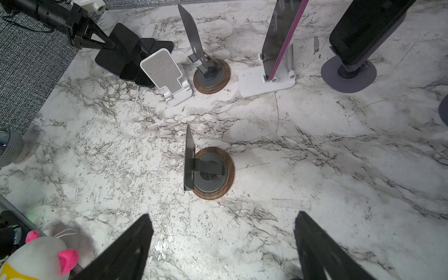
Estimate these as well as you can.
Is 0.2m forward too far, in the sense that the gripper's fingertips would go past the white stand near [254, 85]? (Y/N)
N
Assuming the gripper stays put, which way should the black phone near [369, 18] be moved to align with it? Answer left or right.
left
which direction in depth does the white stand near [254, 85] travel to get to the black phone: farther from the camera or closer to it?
closer
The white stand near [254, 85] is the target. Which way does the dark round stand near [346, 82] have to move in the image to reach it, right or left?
left
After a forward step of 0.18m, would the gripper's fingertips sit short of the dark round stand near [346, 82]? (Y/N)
Y
